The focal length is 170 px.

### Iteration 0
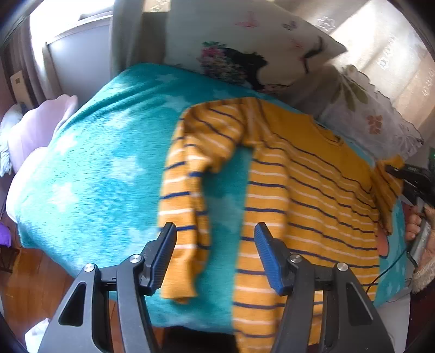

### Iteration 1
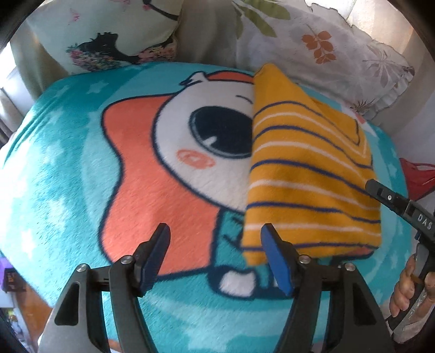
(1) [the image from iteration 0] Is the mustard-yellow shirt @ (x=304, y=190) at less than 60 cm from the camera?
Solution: yes
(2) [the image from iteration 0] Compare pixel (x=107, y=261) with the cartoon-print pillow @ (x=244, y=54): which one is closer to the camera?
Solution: pixel (x=107, y=261)
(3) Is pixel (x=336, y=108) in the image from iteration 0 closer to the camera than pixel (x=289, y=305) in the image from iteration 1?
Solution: no
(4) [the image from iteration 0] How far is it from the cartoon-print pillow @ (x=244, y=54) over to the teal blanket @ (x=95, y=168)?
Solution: 34.9 cm
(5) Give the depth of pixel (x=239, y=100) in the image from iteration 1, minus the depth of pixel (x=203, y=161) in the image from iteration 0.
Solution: 7.0 cm
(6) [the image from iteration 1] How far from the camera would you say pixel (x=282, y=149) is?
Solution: 16.0 cm
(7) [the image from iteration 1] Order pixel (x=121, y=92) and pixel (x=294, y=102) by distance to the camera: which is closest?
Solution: pixel (x=294, y=102)
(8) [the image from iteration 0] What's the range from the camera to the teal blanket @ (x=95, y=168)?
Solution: 20.5 cm
